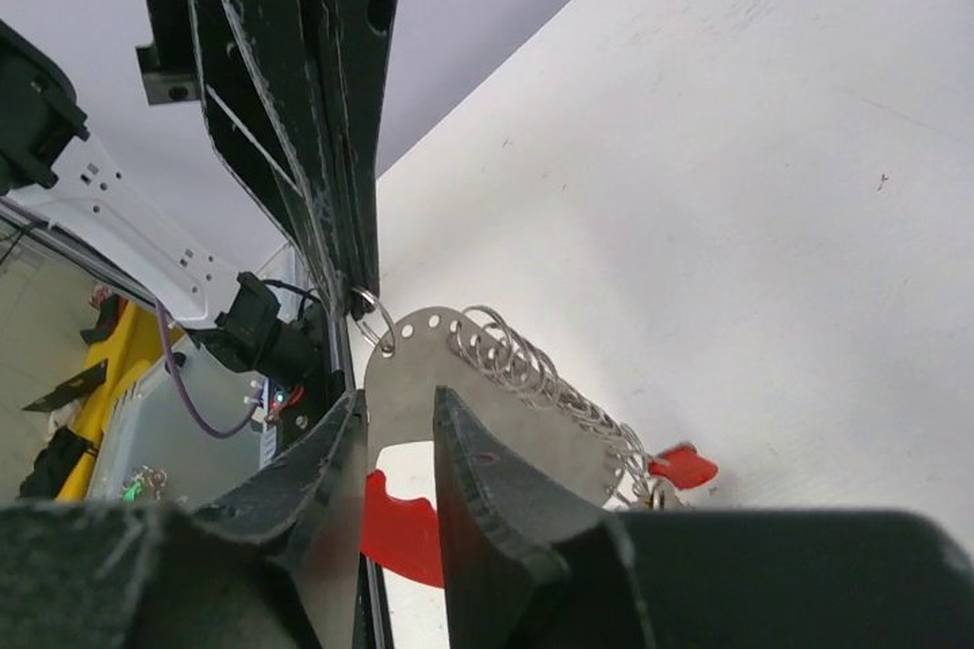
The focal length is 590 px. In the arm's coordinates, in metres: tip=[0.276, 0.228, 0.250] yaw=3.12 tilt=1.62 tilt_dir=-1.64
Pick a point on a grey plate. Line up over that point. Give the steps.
Grey plate: pixel (562, 449)
Going straight down, the gripper lands at: (729, 616)
Error right in the image ≈ 0.001 m
Error up in the image ≈ 0.024 m
Image right, in the arm's axes = (cos(yaw), sin(yaw)) = (cos(3.12), sin(3.12)) = (-1.000, 0.022)
Image up, in the arm's axes = (-sin(yaw), cos(yaw)) = (-0.022, -1.000)
Move = error right × image right + error up × image up = 0.001 × (-1.000, 0.022) + 0.024 × (-0.022, -1.000) = (-0.002, -0.024) m
Goal = tip + move = (0.276, 0.228) + (-0.002, -0.024) = (0.274, 0.204) m
Distance to move = √((-0.002)² + (-0.024)²) = 0.024 m
Lined up before the move (within 0.02 m)? 0.024 ≥ 0.02, so no
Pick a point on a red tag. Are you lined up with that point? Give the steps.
Red tag: pixel (689, 469)
Going straight down, the gripper lands at: (729, 616)
Error right in the image ≈ 0.010 m (as if seen from straight overhead; perspective puts the point's pixel left of the landing spot)
Error up in the image ≈ 0.068 m
Image right, in the arm's axes = (cos(yaw), sin(yaw)) = (cos(3.12), sin(3.12)) = (-1.000, 0.022)
Image up, in the arm's axes = (-sin(yaw), cos(yaw)) = (-0.022, -1.000)
Move = error right × image right + error up × image up = 0.010 × (-1.000, 0.022) + 0.068 × (-0.022, -1.000) = (-0.011, -0.068) m
Goal = tip + move = (0.276, 0.228) + (-0.011, -0.068) = (0.265, 0.160) m
Distance to move = √((-0.011)² + (-0.068)²) = 0.069 m
Lined up (within 0.02 m)? 0.069 ≥ 0.02, so no
